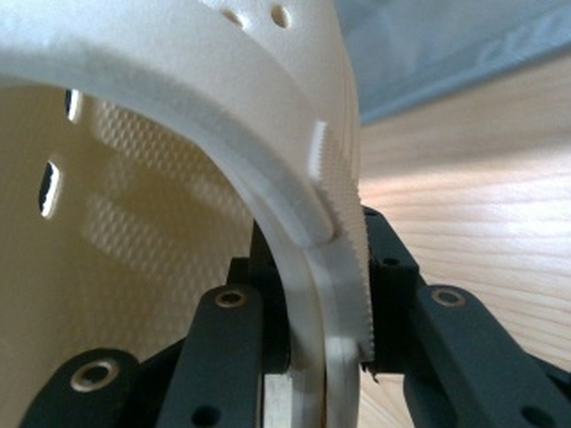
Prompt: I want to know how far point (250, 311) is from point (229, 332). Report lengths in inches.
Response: Estimated: 0.3 inches.

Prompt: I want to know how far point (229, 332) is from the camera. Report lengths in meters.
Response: It's about 0.064 meters away.

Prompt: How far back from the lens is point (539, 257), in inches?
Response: Roughly 7.7 inches from the viewpoint.

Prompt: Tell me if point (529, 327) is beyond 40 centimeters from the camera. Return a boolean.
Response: False

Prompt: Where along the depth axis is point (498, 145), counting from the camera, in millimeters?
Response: Somewhere near 231 millimeters.

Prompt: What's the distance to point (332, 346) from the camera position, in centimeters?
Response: Its depth is about 7.4 centimeters.

